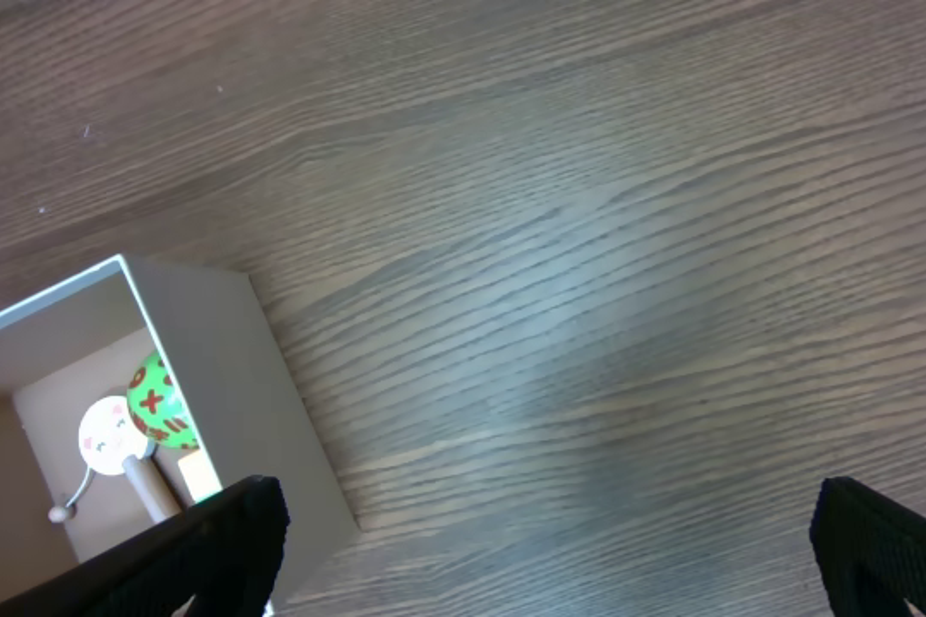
Should the end effector go left or right so it's aligned with the green ball near (162,419)? Answer in a sentence.
=> Compared with the jaws, the green ball near (162,419) is off to the left.
Forward gap along the gripper's pointing direction between gripper tips and the green ball near (162,419)? No need to be exact. Answer in a sentence.
=> The forward offset of the green ball near (162,419) from the gripper's fingertips along the gripper's pointing direction is 17 cm.
